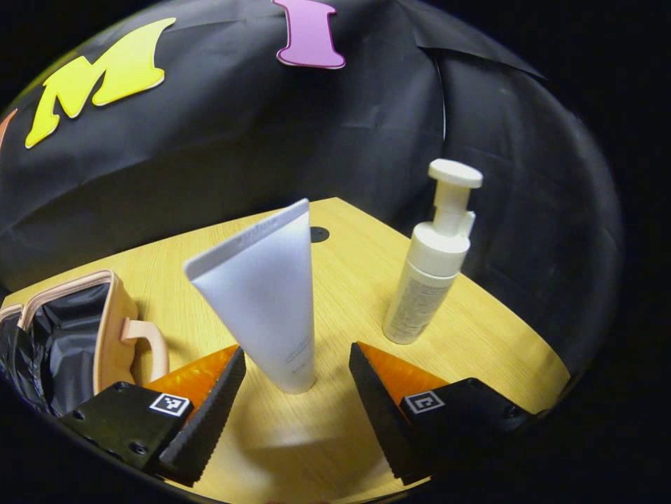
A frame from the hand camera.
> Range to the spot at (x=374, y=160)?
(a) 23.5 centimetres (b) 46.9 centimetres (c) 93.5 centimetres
b
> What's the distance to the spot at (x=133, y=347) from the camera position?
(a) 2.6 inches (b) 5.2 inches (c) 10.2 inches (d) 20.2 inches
b
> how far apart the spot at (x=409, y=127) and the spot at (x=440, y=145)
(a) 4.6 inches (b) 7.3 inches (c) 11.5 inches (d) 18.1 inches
a
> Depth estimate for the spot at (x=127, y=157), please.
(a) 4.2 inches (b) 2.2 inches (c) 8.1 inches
c
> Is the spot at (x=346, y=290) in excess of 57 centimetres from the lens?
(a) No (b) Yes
a
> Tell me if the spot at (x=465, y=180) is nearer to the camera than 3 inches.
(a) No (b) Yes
a
